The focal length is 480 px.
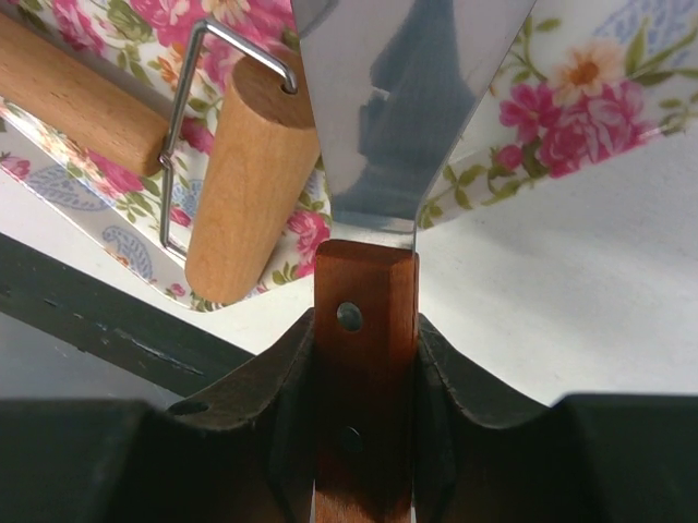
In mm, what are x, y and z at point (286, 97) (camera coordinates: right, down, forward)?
(-16, -43, 125)

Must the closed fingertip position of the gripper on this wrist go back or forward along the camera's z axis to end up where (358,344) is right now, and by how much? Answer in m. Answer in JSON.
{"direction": "back", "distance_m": 0.044}

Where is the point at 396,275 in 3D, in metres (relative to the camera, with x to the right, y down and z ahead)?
(0.010, 0.003, 0.102)

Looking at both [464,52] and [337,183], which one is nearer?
[464,52]

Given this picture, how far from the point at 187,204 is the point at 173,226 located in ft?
0.070

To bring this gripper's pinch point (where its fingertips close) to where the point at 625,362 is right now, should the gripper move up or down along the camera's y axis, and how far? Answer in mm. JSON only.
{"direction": "down", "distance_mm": 23}

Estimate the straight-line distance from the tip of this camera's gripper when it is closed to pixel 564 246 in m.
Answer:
0.072

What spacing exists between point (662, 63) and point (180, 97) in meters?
0.137

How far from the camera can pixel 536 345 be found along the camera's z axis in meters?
0.199

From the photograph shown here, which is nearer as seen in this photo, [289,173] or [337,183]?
[337,183]

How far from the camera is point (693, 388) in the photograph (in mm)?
183

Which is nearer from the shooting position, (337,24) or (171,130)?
(337,24)

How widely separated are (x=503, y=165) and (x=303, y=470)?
93 millimetres

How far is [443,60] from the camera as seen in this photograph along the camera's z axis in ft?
0.296

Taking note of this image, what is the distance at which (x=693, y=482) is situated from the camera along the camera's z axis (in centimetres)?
2.9

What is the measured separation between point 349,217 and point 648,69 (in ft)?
0.258

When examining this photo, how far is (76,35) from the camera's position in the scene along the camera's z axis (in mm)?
162

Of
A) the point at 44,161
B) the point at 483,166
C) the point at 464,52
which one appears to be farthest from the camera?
the point at 44,161

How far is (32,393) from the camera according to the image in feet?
1.998

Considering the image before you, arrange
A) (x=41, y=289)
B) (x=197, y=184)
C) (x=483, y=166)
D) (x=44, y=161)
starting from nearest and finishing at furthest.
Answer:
(x=483, y=166) → (x=197, y=184) → (x=44, y=161) → (x=41, y=289)

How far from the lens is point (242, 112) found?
0.122 meters

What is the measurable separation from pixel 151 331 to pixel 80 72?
21.5cm

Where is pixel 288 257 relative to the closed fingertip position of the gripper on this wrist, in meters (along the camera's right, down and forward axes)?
(-0.030, -0.020, 0.051)

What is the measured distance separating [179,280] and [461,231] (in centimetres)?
15.3

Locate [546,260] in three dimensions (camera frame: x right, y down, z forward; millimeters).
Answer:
(70, 0, 164)

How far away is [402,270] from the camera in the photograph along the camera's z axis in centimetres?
10.4

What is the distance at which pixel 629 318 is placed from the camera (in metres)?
0.169
